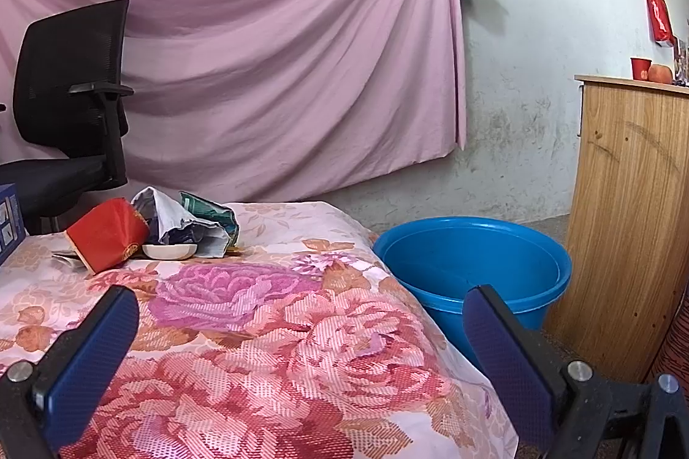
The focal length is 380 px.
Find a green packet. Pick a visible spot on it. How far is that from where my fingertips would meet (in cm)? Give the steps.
Where the fingertips would meet: pixel (298, 287), depth ≈ 12.9 cm
Green packet: pixel (198, 206), depth ≈ 39.3 cm
Forward = object depth - fingertip depth = 39.3 - 12.9 = 26.4 cm
Right of the fingertips ≈ -10.5 cm
Down from the fingertips ≈ -1.1 cm
Total distance = √(forward² + right² + down²) = √(26.4² + (-10.5)² + (-1.1)²) = 28.4 cm
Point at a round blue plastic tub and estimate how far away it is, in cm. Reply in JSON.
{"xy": [443, 257], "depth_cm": 56.1}
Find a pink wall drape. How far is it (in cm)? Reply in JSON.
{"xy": [293, 63], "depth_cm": 124.1}
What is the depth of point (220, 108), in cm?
123.0
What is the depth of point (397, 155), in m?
1.370
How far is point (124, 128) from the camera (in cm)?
102.1
